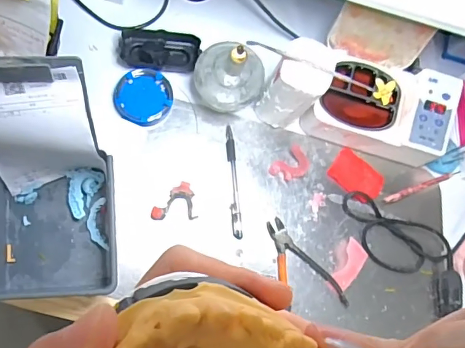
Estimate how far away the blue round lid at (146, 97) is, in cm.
62.0
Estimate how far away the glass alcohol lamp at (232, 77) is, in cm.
58.6
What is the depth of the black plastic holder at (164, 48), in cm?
62.8
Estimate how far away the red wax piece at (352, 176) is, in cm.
64.2
